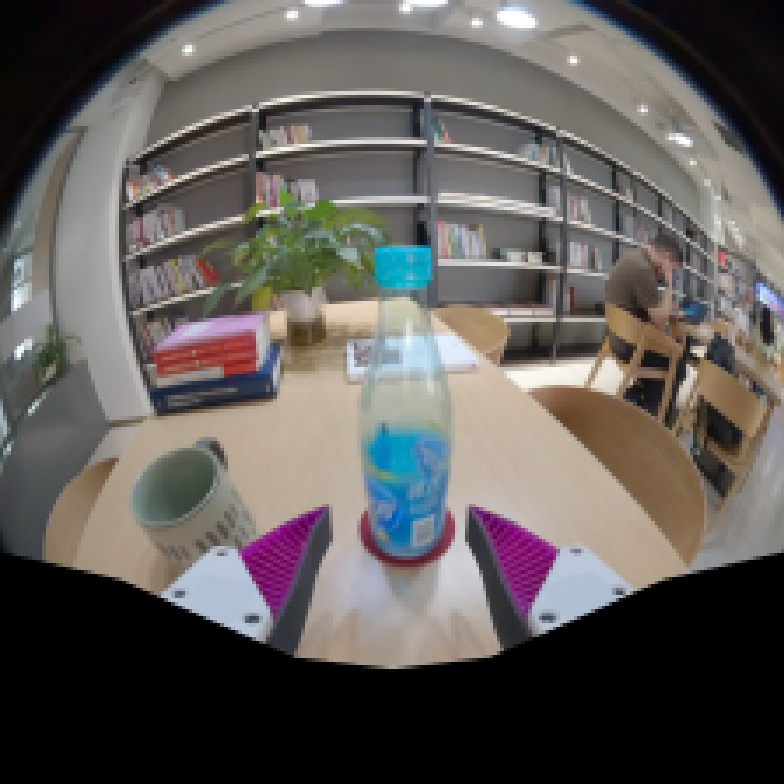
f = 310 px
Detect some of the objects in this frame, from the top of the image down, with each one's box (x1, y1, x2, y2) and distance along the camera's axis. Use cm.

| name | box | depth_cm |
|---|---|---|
| green potted plant | [203, 192, 388, 346] | 52.2 |
| plastic bottle with blue cap | [360, 245, 452, 560] | 16.5 |
| book | [196, 259, 220, 287] | 163.5 |
| wooden chair | [430, 304, 511, 364] | 98.0 |
| wooden chair | [584, 304, 686, 420] | 117.8 |
| book | [154, 312, 270, 368] | 43.5 |
| book | [346, 332, 480, 382] | 57.8 |
| book | [150, 343, 284, 413] | 46.6 |
| book | [158, 350, 259, 374] | 45.6 |
| book | [158, 357, 259, 388] | 45.7 |
| ceramic mug | [130, 438, 256, 570] | 23.0 |

